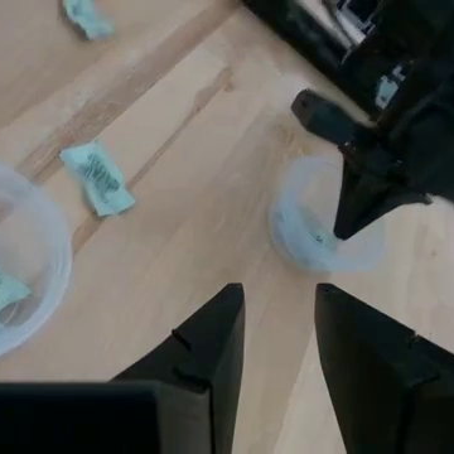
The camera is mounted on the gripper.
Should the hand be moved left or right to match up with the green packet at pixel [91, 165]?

left

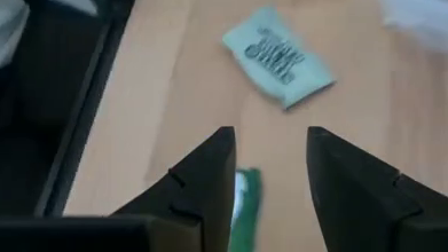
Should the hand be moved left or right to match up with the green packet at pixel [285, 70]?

right

